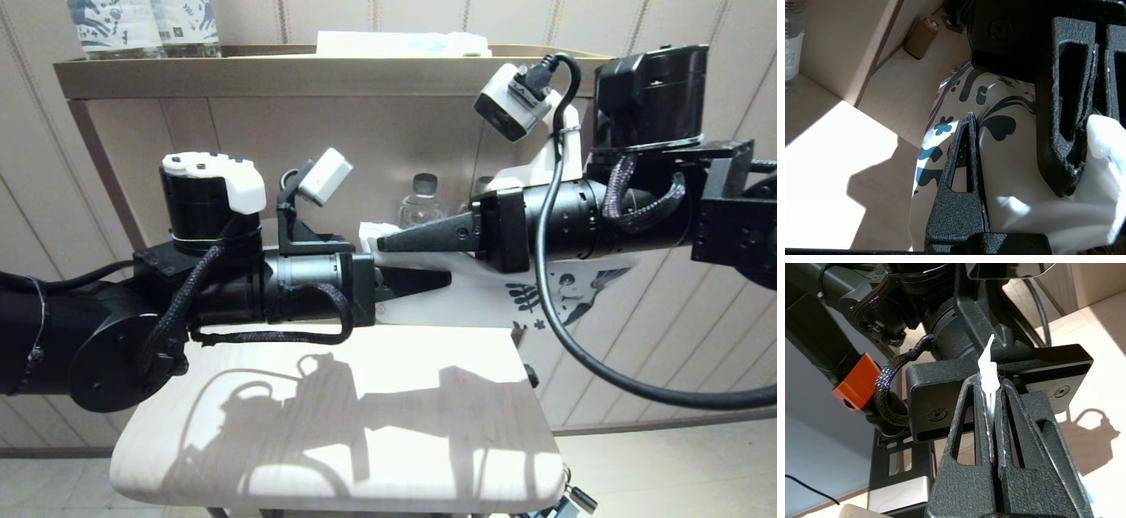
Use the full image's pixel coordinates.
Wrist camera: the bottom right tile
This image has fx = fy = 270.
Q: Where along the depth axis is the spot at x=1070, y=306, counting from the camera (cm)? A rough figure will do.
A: 44 centimeters.
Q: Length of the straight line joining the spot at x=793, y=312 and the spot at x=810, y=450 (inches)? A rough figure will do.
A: 39 inches.
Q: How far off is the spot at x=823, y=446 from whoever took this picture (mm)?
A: 1195 millimeters.
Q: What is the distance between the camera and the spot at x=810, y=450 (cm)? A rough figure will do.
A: 120 centimeters.
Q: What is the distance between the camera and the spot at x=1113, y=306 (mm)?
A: 398 millimeters.
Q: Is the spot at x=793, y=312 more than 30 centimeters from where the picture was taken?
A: Yes.
